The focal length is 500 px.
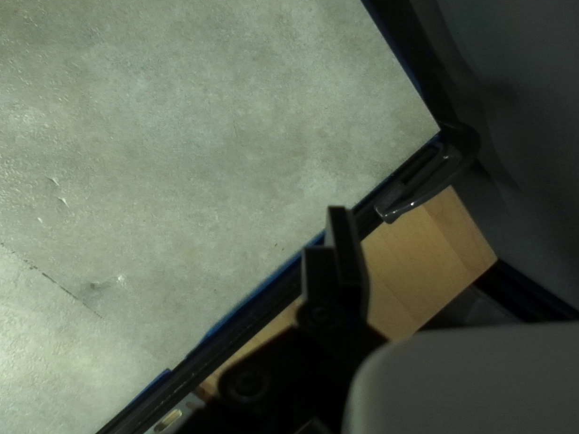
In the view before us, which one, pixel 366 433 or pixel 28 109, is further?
pixel 28 109

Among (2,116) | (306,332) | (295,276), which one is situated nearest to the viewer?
(306,332)

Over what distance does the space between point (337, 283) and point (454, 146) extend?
317 mm

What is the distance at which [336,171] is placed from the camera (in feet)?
1.341

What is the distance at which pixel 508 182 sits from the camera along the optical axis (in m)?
0.554

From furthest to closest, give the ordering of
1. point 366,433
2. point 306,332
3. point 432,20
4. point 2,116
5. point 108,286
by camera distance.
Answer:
point 432,20, point 108,286, point 2,116, point 306,332, point 366,433

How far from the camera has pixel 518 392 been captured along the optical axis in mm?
71

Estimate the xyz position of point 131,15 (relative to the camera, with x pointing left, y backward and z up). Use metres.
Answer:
(0.103, -0.322, 0.131)

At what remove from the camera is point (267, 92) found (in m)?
0.368

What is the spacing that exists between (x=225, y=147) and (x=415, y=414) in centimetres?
32.1

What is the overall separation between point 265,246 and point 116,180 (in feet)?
0.421

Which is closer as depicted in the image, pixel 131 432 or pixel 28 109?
pixel 28 109

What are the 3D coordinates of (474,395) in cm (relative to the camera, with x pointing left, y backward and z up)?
(-2.6, -7.1, -2.5)

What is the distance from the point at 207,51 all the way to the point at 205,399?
29.4 centimetres

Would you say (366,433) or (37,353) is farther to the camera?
(37,353)

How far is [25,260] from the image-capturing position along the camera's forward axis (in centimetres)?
35.8

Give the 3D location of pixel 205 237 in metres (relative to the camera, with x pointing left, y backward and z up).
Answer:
(0.066, -0.394, -0.017)

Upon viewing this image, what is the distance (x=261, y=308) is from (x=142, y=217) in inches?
4.82

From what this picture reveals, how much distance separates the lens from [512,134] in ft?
1.560

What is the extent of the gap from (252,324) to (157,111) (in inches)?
7.36

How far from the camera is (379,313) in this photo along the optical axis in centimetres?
48.1

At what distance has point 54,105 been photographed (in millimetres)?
327

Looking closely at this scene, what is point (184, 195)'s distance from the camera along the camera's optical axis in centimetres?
37.7
